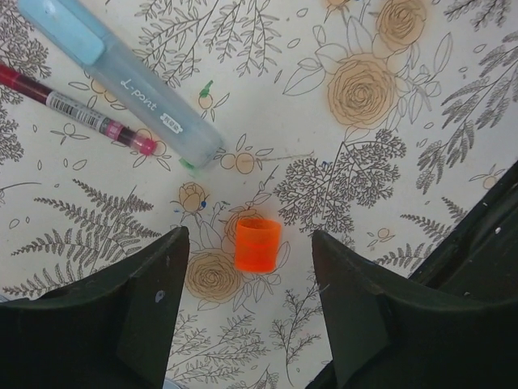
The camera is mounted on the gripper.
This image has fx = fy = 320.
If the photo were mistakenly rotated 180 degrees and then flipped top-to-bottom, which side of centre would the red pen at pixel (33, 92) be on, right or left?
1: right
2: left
1: right
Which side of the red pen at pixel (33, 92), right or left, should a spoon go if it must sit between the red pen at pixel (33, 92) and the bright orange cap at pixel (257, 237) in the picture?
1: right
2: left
1: right
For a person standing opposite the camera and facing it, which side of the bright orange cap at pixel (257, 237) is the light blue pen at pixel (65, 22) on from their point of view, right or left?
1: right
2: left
1: right
